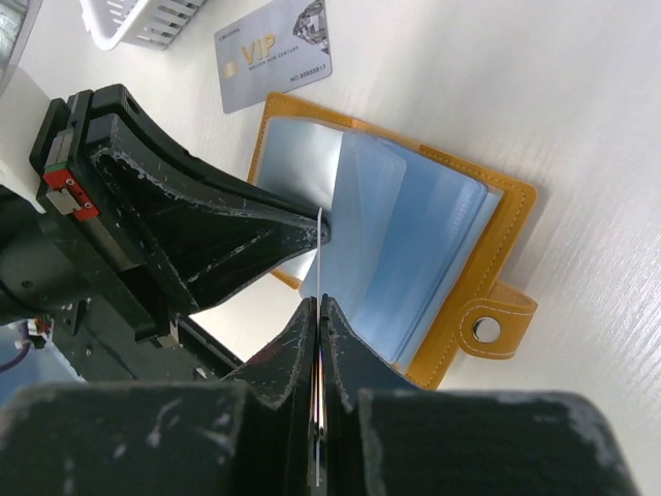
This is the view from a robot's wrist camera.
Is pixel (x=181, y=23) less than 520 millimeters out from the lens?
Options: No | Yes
Yes
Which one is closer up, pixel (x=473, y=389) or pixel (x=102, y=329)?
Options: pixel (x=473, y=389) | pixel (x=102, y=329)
pixel (x=473, y=389)
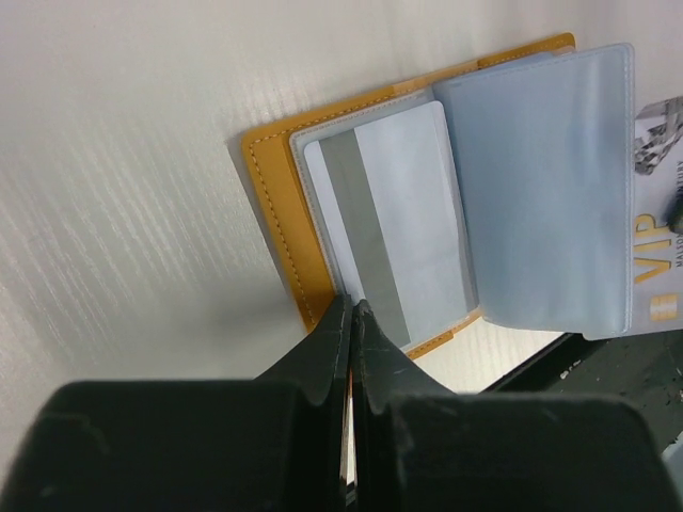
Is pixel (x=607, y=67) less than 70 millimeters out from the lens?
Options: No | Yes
No
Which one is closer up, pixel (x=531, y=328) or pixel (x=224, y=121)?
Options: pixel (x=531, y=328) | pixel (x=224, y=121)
pixel (x=224, y=121)
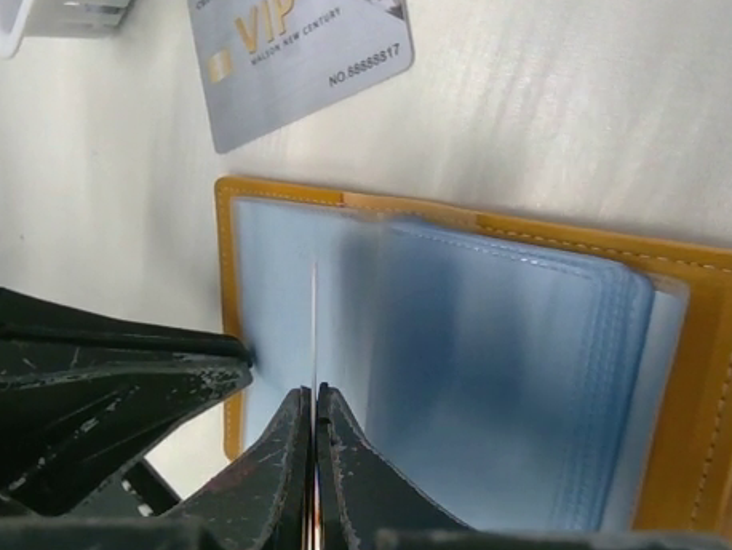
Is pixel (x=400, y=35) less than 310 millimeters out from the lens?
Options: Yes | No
Yes
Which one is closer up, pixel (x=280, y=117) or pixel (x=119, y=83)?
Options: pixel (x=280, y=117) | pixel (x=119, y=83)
pixel (x=280, y=117)
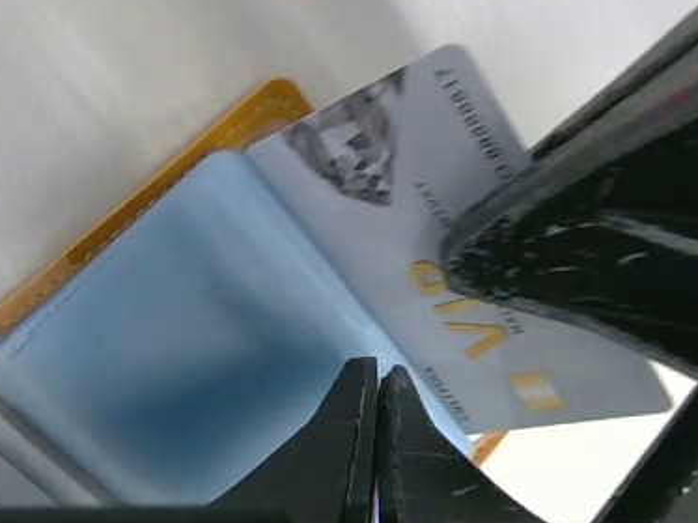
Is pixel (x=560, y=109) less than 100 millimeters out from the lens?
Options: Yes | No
No
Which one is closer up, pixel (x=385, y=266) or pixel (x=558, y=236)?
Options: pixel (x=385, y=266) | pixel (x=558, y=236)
pixel (x=558, y=236)
